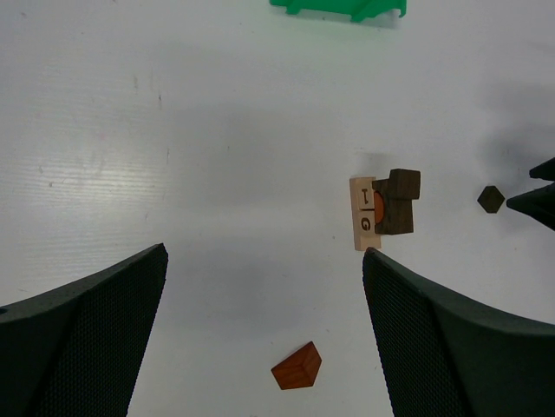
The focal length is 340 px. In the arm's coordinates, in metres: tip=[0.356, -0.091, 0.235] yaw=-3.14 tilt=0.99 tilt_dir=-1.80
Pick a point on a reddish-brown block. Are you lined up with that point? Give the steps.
Reddish-brown block: at (297, 371)
Spot straight below the gripper: (201, 240)
Error right in the image ≈ 0.106 m
Error up in the image ≈ -0.143 m
Image right, in the arm's axes = (cos(yaw), sin(yaw)) = (cos(-3.14), sin(-3.14)) = (-1.000, -0.002)
Image up, in the arm's axes = (-sin(yaw), cos(yaw)) = (0.002, -1.000)
Move = error right * image right + error up * image up = 0.106 * (-1.000, -0.002) + (-0.143) * (0.002, -1.000) = (-0.106, 0.143) m
New position = tip + move = (0.356, -0.091) + (-0.106, 0.143) = (0.250, 0.052) m
Length of the move = sqrt((-0.106)^2 + 0.143^2) = 0.178 m
Lined up (within 0.02 m)? 0.178 >= 0.02, so no
